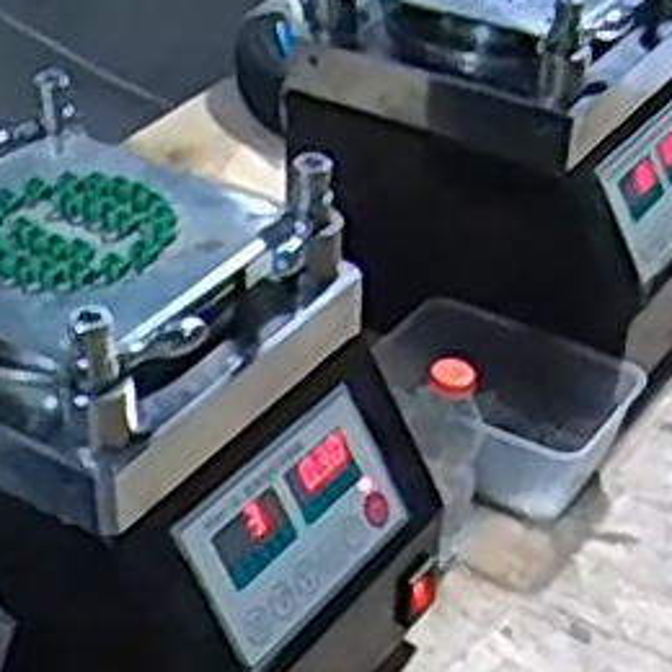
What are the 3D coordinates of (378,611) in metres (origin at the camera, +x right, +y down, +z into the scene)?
(0.025, 0.158, 0.837)

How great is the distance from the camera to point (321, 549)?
77.3 centimetres

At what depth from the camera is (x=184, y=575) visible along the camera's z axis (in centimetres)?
70.1

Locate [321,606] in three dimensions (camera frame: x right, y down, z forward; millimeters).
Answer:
(-7, 141, 764)

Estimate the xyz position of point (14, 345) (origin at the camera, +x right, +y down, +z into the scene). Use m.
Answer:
(-0.154, 0.004, 0.705)

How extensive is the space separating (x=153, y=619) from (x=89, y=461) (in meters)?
0.09

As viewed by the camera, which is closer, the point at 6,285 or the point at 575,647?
the point at 6,285

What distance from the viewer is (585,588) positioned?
934mm

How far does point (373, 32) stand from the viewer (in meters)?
1.07

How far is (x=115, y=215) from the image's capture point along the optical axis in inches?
29.81

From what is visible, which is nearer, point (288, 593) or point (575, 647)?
point (288, 593)

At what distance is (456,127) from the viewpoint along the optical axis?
1.04 metres

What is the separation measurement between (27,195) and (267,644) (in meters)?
0.26

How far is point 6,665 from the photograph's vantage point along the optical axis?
757 millimetres

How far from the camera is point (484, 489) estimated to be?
3.206ft

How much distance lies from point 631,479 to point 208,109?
66.2 cm

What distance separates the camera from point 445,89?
3.364 ft

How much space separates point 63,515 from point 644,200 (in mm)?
540

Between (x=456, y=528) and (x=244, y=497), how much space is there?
10.84 inches

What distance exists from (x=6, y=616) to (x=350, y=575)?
18.2 centimetres
